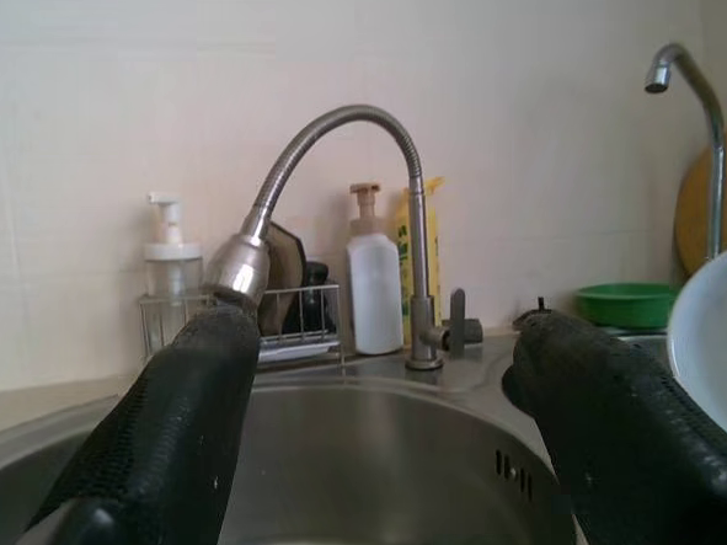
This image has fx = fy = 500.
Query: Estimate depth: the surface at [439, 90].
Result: 62.0 cm
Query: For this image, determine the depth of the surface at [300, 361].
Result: 51.9 cm
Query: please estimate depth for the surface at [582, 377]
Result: 7.7 cm
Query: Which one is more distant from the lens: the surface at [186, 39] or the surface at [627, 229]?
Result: the surface at [627, 229]
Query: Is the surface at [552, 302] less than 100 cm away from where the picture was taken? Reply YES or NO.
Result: YES
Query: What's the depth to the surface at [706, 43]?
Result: 79.5 cm
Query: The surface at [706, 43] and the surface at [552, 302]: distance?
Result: 49.3 cm
